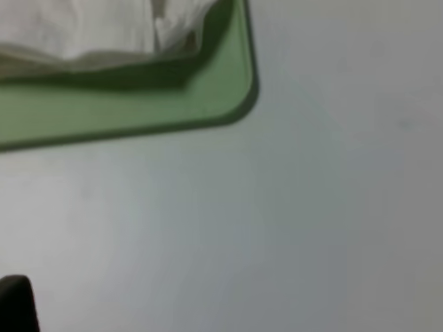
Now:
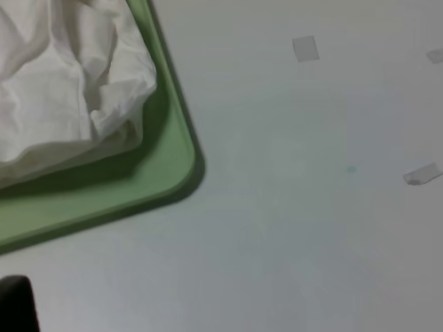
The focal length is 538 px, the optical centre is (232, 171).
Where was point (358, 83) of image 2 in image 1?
[436, 26]
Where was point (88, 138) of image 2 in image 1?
[151, 50]
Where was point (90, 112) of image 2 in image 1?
[154, 18]
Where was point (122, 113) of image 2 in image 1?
[186, 24]
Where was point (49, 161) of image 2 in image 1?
[107, 63]
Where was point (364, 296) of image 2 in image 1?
[388, 255]
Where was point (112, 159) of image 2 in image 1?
[166, 63]
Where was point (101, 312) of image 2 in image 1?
[143, 221]
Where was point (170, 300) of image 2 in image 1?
[208, 223]
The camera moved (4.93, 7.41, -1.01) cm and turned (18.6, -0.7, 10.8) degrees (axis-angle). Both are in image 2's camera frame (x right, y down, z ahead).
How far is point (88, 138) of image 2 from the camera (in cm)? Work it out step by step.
Same point in image 1: (151, 50)
Lens distortion: small
With the camera's turn undone = (151, 50) rotated by (-18.6, 0.7, -10.8) degrees = (154, 242)
Parallax in y = 242 - 138 = 104 px
Pixels from centre = 242 - 171 = 71 px
Depth = (focal length * move down - pixels from centre * move ahead) / parallax = (538 * 7.41 - 71 * (-1.01)) / 104 = (3986.58 - (-71.71)) / 104 = 4058.29 / 104 = 39.0 cm
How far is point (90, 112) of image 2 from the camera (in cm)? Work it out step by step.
Same point in image 1: (154, 18)
Lens distortion: small
With the camera's turn undone = (154, 18) rotated by (-18.6, 0.7, -10.8) degrees = (153, 212)
Parallax in y = 212 - 112 = 100 px
Pixels from centre = 212 - 171 = 41 px
Depth = (focal length * move down - pixels from centre * move ahead) / parallax = (538 * 7.41 - 41 * (-1.01)) / 100 = (3986.58 - (-41.41)) / 100 = 4027.99 / 100 = 40.3 cm
